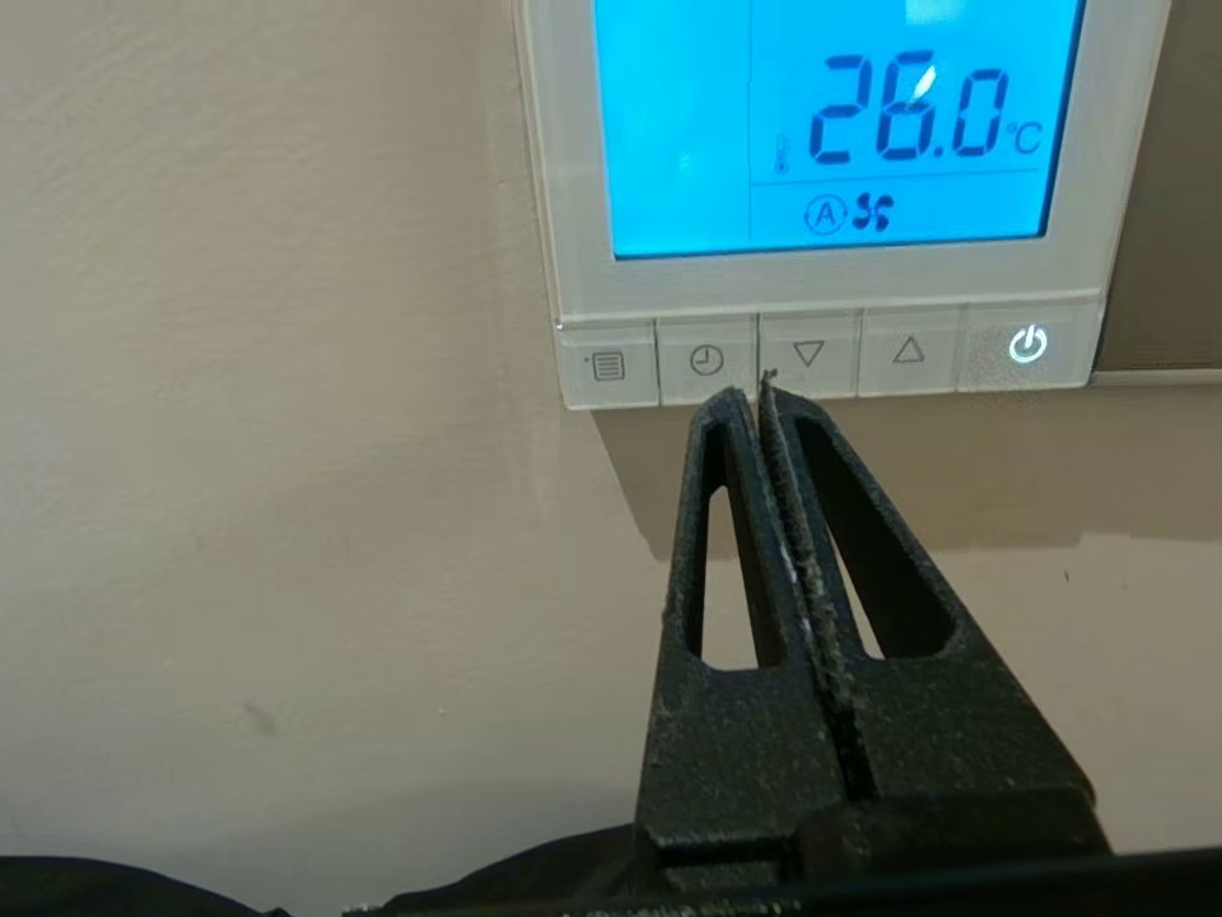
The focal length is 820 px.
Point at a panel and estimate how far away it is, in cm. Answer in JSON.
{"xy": [840, 288], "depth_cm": 12.0}
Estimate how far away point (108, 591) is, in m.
0.17
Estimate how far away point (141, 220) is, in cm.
13.3
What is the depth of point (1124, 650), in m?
0.17
